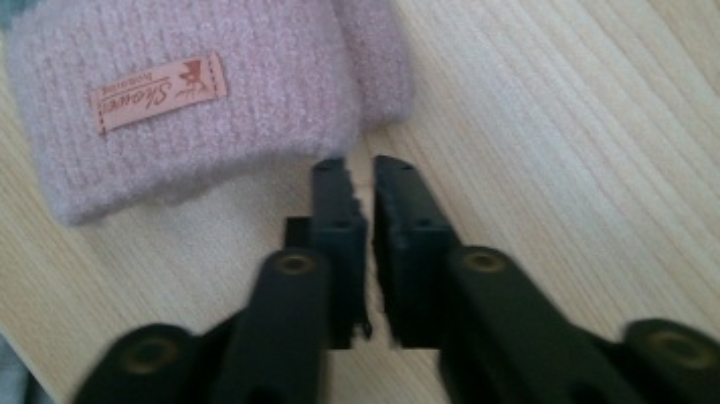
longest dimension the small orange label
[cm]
3.1 cm
